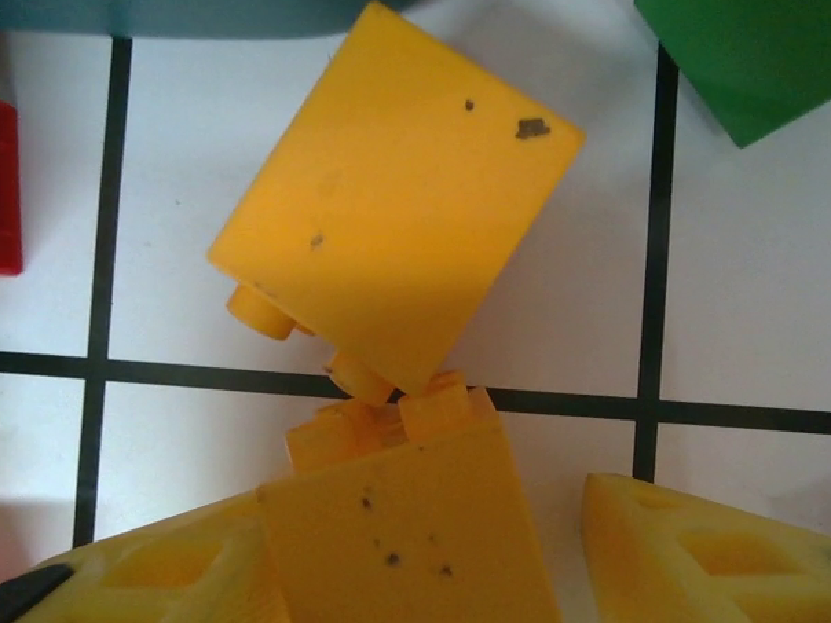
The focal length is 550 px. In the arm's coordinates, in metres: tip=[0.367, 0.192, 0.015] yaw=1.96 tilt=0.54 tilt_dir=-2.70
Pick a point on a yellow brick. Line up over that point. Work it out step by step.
Yellow brick: at (406, 549)
Spot straight below the gripper: (445, 507)
Offset right in the image ≈ -0.004 m
Offset up in the image ≈ 0.004 m
Image right, in the arm's axes = (cos(yaw), sin(yaw)) = (cos(1.96), sin(1.96)) = (-0.379, 0.925)
Image up, in the arm's axes = (-sin(yaw), cos(yaw)) = (-0.925, -0.379)
Move = offset right × image right + offset up × image up = -0.004 × (-0.379, 0.925) + 0.004 × (-0.925, -0.379) = (-0.002, -0.005) m
Target = tip + move = (0.367, 0.192) + (-0.002, -0.005) = (0.365, 0.187) m
Distance to move = √((-0.002)² + (-0.005)²) = 0.005 m
Lined up before the move (within 0.02 m)? 0.005 < 0.02, so yes
